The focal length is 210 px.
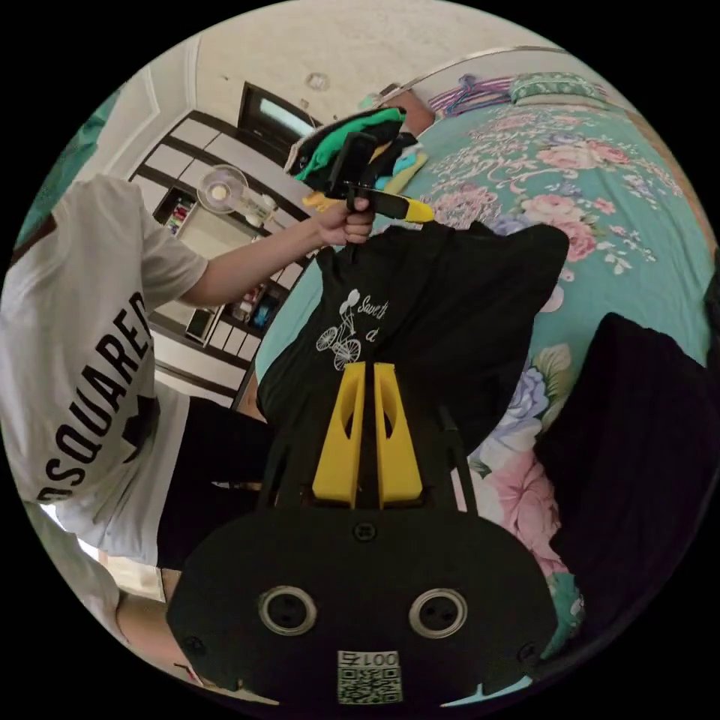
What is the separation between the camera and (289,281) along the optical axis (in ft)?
11.004

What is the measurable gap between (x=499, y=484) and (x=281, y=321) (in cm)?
98.6

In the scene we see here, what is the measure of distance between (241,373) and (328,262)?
3398 millimetres

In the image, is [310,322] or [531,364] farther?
[310,322]

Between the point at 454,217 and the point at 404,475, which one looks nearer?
the point at 404,475

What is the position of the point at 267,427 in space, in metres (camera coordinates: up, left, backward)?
(-0.178, 0.270, -0.551)

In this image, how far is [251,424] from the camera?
1.699 ft

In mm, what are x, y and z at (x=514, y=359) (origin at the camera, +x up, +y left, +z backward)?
(7, -182, -213)

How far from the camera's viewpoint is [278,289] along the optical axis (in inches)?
130.92

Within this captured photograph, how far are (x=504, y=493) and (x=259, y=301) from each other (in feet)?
12.798

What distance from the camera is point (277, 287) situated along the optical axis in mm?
3298

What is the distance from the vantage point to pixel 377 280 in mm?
492

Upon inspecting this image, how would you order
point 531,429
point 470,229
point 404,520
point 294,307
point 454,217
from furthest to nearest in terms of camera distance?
1. point 294,307
2. point 454,217
3. point 470,229
4. point 531,429
5. point 404,520

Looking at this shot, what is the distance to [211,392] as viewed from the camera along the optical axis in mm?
3131

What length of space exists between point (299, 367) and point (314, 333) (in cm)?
11.2

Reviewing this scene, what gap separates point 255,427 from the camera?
1.709ft

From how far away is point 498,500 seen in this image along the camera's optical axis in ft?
0.569

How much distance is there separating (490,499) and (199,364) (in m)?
4.014

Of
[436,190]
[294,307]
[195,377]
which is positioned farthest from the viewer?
[195,377]

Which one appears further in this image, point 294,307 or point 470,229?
point 294,307

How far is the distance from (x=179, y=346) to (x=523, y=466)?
160.16 inches

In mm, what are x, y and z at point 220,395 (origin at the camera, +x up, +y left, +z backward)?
(-538, 2525, -3253)

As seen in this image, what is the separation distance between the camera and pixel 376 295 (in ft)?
1.566
